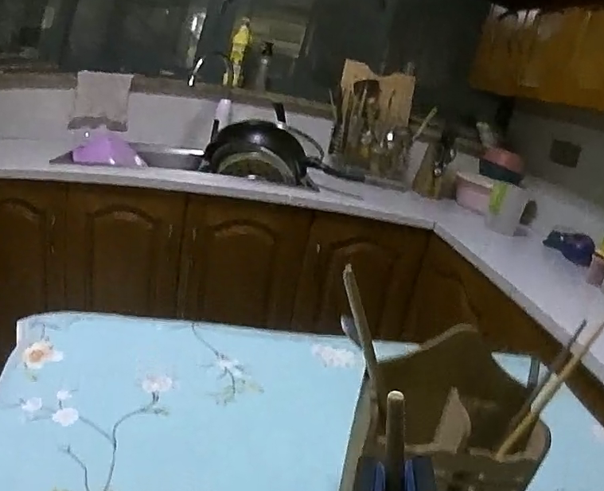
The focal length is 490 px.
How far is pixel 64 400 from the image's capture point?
48.7 cm

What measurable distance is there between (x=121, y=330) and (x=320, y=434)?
31.0 centimetres

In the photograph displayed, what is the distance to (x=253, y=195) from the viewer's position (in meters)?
1.422

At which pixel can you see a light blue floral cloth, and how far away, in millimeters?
[109,456], 427 millimeters

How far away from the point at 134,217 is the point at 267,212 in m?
0.380

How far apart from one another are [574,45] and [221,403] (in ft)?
5.226

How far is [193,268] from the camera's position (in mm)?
1461

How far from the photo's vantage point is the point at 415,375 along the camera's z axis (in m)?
0.397

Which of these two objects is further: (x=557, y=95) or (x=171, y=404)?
(x=557, y=95)

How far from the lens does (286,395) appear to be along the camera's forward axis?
1.870 feet

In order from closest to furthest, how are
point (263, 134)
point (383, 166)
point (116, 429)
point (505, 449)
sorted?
point (505, 449) < point (116, 429) < point (263, 134) < point (383, 166)

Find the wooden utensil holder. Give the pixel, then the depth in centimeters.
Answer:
[459, 432], 35.6 centimeters

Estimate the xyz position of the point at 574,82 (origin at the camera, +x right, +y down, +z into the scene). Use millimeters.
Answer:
(845, -574, 1424)

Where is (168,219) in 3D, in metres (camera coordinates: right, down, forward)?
(-0.379, -0.083, 1.405)

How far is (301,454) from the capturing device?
1.548ft

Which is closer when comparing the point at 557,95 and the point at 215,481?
the point at 215,481

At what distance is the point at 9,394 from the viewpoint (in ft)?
1.563

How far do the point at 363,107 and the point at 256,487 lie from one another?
1695 mm

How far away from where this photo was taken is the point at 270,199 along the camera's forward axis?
143.2 centimetres
